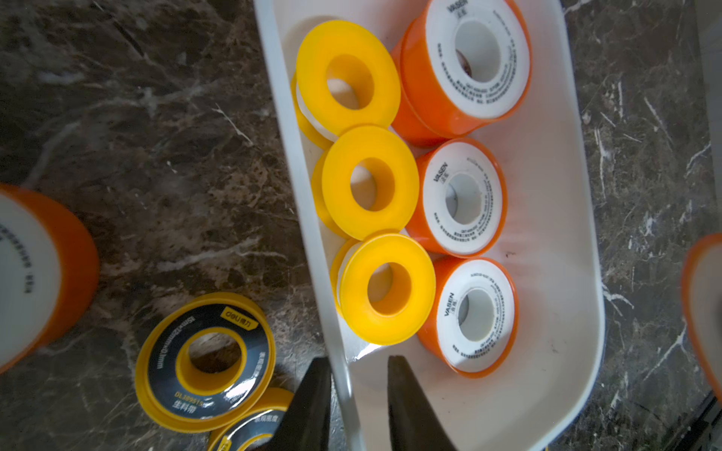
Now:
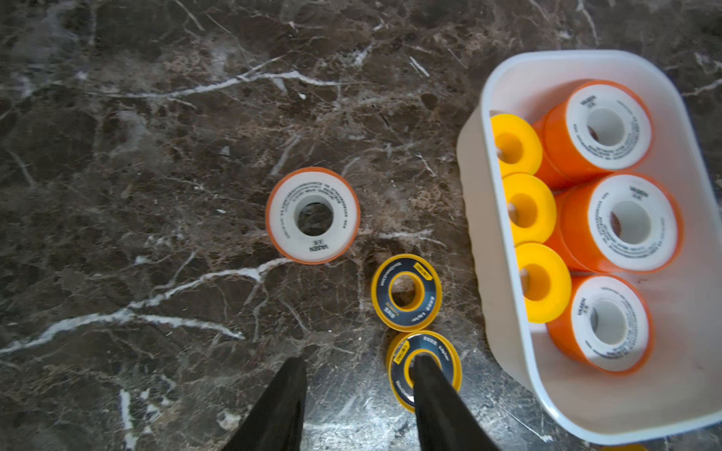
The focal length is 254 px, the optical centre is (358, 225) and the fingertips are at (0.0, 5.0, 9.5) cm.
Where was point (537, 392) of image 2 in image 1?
out of view
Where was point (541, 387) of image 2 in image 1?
out of view
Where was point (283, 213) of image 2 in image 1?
out of view
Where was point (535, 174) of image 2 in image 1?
[390, 127]
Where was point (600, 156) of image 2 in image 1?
[470, 97]
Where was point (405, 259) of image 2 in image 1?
[202, 308]
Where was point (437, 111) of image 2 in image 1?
[242, 23]
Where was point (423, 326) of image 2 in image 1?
[252, 404]
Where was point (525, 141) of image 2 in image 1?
[375, 72]
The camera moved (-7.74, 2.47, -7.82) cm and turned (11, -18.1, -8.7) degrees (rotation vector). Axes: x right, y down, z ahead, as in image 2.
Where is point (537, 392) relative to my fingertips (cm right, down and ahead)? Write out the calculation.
In image 1: out of view, so can't triangulate
Depth ≈ 14.9 cm
Right of the camera ≈ 10.6 cm
Down from the camera ≈ 9.2 cm
Offset = (right, down, depth) − fingertips = (10.6, 9.2, 14.9) − (0.0, 5.0, 9.5) = (10.6, 4.2, 5.4) cm
Between the fingers? no
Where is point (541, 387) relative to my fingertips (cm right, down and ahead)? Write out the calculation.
In image 1: out of view, so can't triangulate
Depth ≈ 14.9 cm
Right of the camera ≈ 10.8 cm
Down from the camera ≈ 9.0 cm
Offset = (right, down, depth) − fingertips = (10.8, 9.0, 14.9) − (0.0, 5.0, 9.5) = (10.8, 4.0, 5.4) cm
Between the fingers? no
